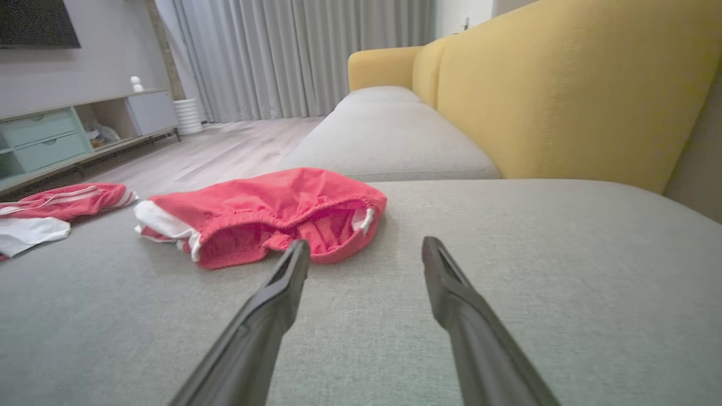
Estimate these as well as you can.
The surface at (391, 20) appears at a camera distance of 3.13 m.
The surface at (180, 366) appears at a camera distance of 0.19 m.
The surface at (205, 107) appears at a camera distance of 3.63 m.
